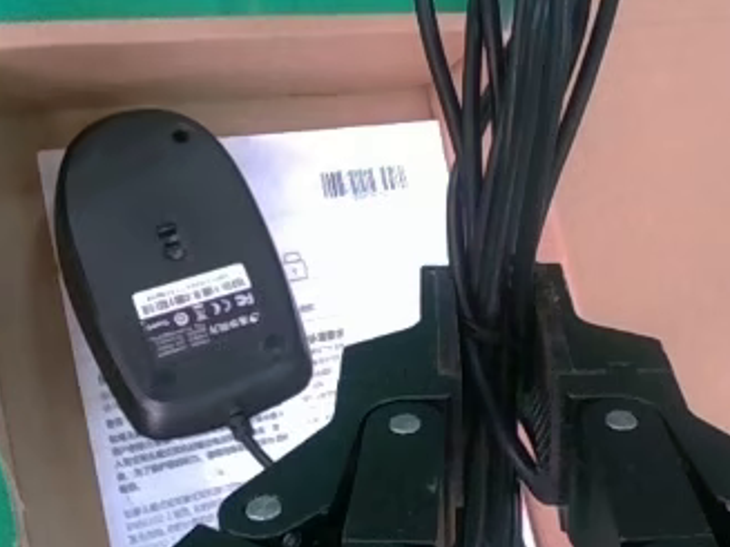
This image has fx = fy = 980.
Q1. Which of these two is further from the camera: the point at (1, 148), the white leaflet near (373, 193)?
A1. It would be the white leaflet near (373, 193).

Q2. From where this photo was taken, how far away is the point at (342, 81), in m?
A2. 0.354 m, roughly.

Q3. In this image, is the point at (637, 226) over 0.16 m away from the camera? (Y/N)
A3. Y.

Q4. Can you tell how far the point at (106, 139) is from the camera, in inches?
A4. It's 11.8 in away.

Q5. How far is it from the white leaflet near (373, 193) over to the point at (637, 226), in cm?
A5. Roughly 9.5 cm.

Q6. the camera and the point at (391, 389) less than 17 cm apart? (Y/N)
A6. Y.

